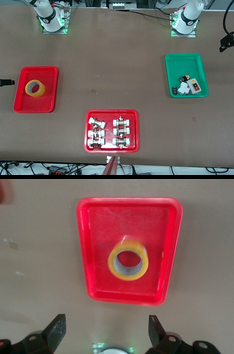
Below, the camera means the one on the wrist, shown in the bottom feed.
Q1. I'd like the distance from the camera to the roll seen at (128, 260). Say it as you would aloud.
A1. forty-five centimetres

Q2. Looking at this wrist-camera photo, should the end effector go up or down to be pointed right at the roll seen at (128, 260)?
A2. up

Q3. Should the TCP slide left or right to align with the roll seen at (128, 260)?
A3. right

